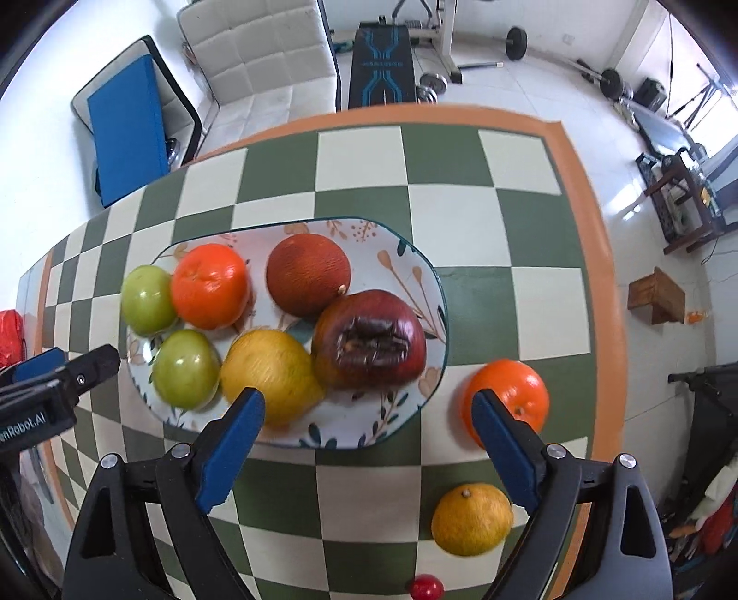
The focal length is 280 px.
The range from the camera to the yellow citrus is 0.148 metres.
To fit around the rotten dark-red apple, the fingers should spread 0.060 metres.
Measured from the camera, the farther of the rotten dark-red apple and the floral oval plate is the floral oval plate.
The distance of the yellow citrus at x=270, y=374 from the floral oval plate at x=406, y=259 is about 0.114 metres.
